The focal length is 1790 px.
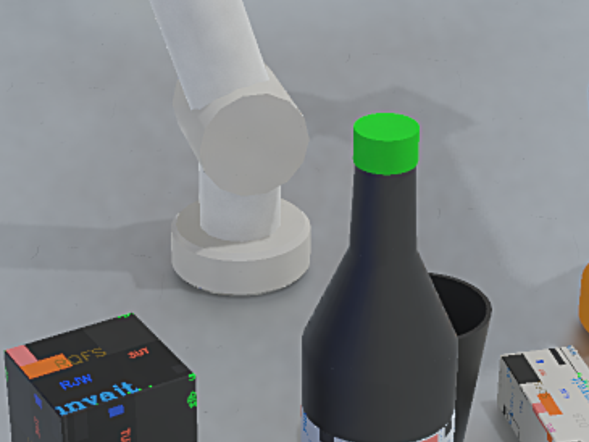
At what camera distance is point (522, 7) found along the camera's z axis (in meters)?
1.76

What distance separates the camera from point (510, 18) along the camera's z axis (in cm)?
173.7

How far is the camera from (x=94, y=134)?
1511 mm

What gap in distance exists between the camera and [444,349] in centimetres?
85.8

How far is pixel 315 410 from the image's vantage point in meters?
0.87

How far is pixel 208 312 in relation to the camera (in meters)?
1.26
